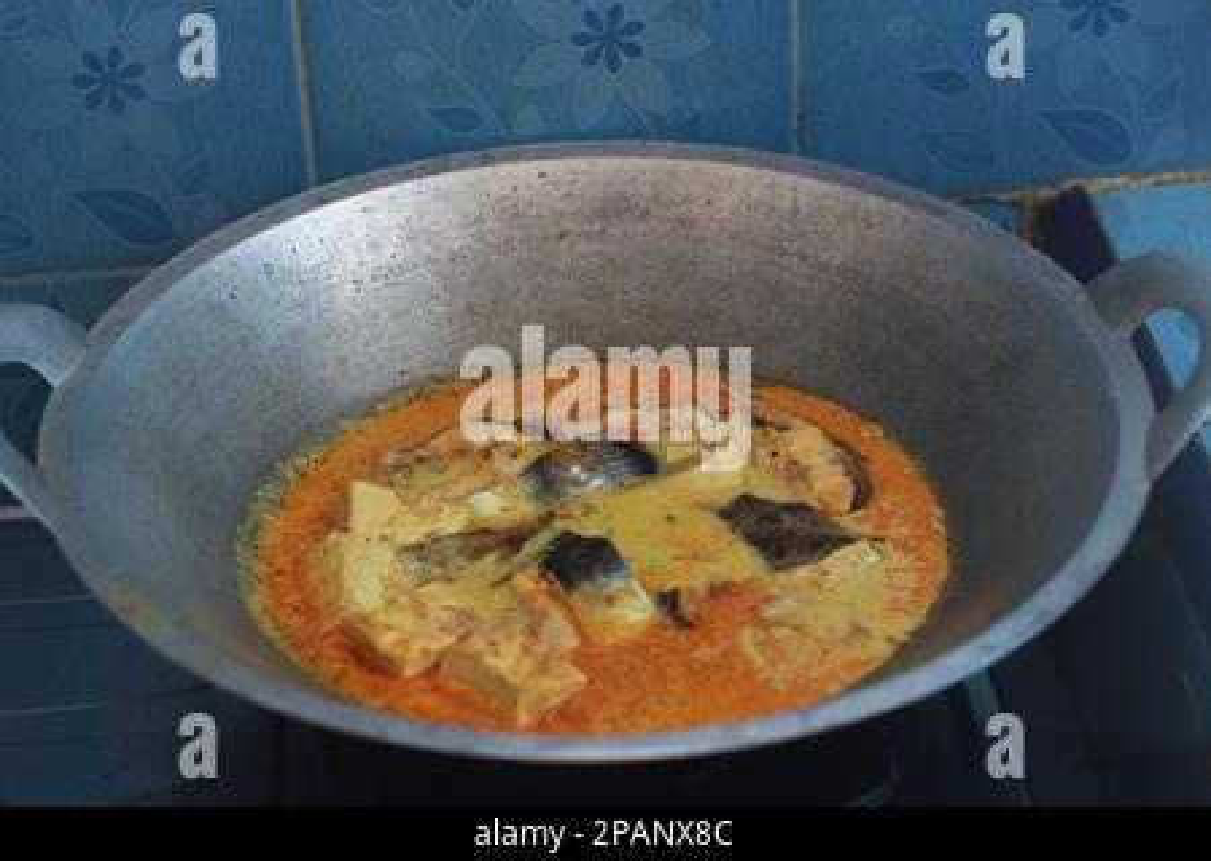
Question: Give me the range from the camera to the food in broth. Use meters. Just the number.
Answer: 0.798

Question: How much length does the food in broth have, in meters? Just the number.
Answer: 0.228

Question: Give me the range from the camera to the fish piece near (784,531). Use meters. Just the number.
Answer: 0.824

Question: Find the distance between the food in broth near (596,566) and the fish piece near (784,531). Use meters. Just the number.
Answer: 0.069

